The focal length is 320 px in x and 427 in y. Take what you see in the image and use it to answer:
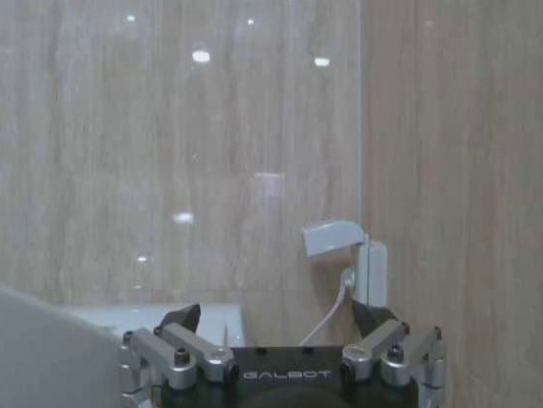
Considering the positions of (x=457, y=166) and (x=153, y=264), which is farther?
(x=153, y=264)

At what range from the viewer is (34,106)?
0.69 meters

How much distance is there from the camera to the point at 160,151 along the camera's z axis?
0.70 meters

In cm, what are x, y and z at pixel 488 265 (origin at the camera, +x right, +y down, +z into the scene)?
(19.0, 4.0, 27.5)

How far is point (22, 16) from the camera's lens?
2.302ft

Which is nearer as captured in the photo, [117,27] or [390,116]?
[390,116]

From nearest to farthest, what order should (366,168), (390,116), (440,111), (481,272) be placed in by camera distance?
(481,272) < (440,111) < (390,116) < (366,168)

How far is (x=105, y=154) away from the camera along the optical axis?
2.260 ft

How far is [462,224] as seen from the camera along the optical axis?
0.31m

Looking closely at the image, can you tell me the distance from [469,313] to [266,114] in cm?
51.7

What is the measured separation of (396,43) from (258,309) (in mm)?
458

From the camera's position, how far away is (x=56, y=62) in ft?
2.29

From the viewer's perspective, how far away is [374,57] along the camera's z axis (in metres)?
0.59

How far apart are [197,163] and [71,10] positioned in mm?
394

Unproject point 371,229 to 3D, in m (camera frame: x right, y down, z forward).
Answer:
(0.191, 0.036, 0.604)

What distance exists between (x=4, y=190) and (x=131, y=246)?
0.963ft

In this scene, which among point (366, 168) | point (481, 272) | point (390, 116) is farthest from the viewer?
point (366, 168)

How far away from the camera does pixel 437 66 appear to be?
0.36 m

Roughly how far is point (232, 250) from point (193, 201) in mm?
119

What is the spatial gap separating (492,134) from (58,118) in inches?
31.11

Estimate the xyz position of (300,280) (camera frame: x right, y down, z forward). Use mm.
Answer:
(62, 127, 686)

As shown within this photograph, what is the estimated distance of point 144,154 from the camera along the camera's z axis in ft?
2.28
